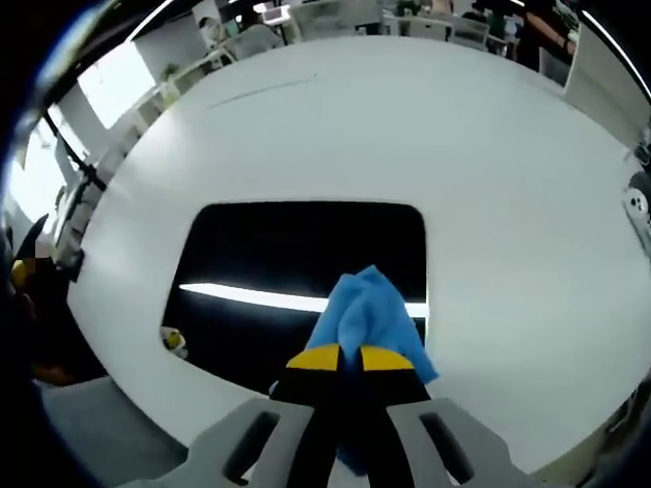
In this image, the depth of the point at [380, 302] is roughly 11.9 cm.
The image puts the point at [387, 122] at a depth of 23.5 cm.
Of the pair the point at [452, 126] and the point at [246, 91], the one farther out is the point at [246, 91].
From the viewpoint of this photo, the point at [449, 267] is 14.3 cm away.
